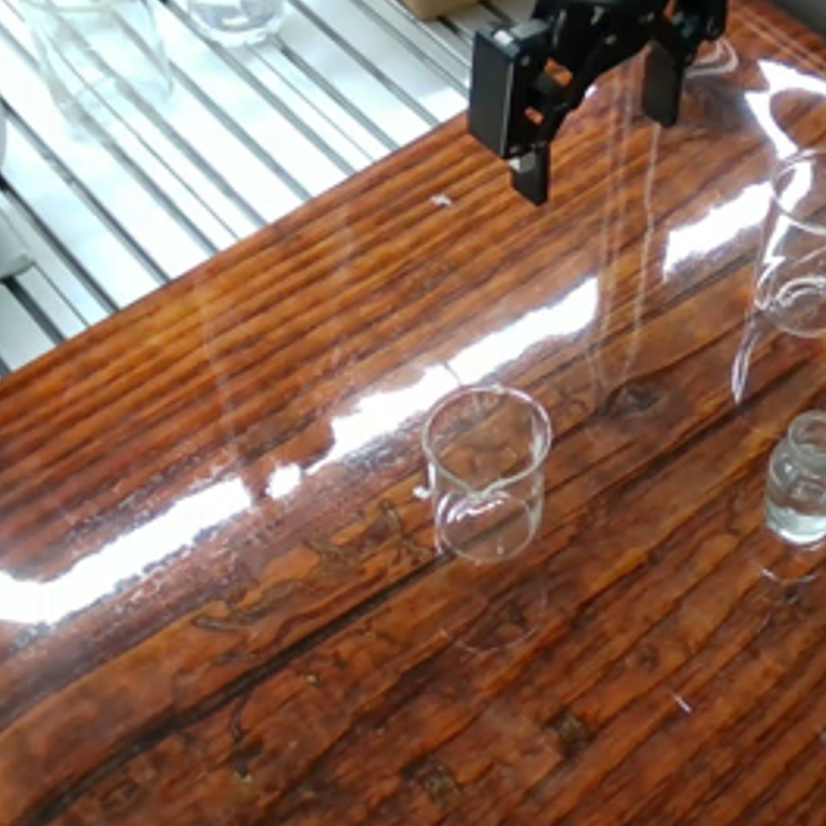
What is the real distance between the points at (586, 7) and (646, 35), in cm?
5.2
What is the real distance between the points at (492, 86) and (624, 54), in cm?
7.5
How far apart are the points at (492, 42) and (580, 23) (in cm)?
4.3
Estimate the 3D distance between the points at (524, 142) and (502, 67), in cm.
5.2
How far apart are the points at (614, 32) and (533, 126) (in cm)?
5.7
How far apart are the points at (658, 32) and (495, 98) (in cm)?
9.1
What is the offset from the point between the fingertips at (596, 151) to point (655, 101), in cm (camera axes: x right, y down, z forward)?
3.1, -2.8, 1.1
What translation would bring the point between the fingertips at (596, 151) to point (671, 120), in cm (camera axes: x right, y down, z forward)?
3.9, -1.8, 0.9
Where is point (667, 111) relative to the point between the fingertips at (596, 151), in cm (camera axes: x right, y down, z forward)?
3.7, -2.2, 0.7
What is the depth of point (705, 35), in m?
0.727
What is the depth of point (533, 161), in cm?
70.1
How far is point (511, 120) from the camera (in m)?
0.660
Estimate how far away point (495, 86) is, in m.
0.650
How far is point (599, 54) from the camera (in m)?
0.663
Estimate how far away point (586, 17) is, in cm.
65.3
